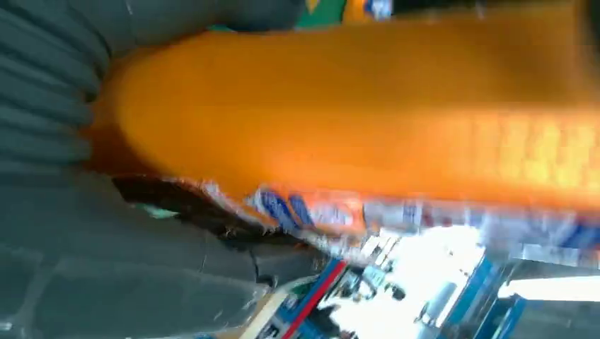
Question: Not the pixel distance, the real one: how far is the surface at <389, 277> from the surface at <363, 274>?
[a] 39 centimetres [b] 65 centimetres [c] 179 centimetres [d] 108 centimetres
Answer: a

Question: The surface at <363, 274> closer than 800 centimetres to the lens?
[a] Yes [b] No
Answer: a

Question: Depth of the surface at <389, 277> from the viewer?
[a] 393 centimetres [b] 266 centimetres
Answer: a

